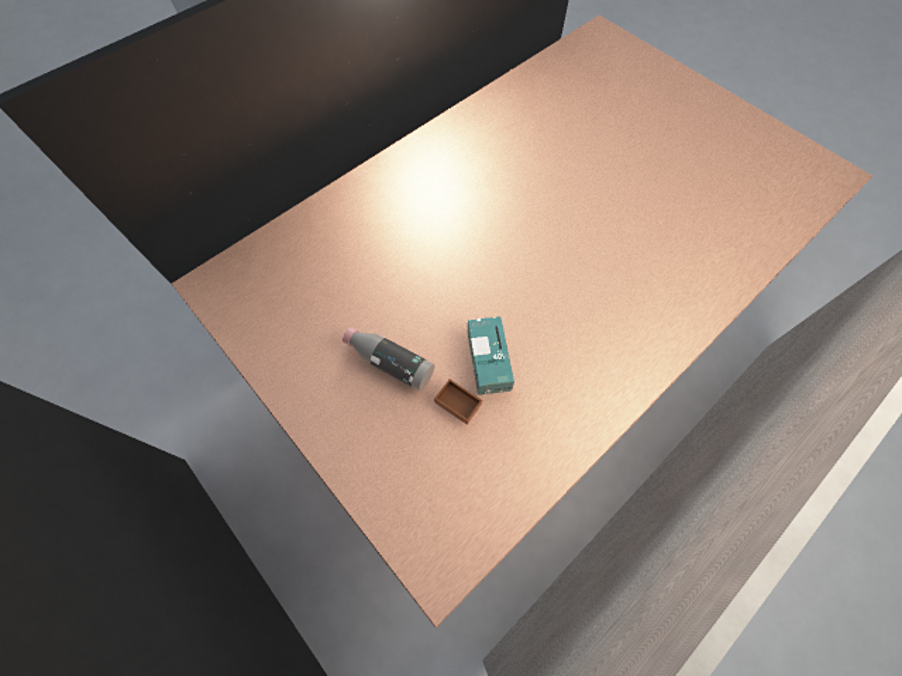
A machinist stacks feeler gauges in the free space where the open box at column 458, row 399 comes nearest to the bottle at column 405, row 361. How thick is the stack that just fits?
approx. 0.028 m
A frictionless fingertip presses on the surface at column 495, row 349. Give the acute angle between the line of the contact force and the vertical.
approx. 0°
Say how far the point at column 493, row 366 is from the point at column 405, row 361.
approx. 0.145 m
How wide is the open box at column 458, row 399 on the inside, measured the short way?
approx. 0.037 m
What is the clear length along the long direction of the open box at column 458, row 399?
approx. 0.060 m
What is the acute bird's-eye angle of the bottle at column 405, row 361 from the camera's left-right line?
approx. 30°
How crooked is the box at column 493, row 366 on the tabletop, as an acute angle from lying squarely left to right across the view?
approx. 82°
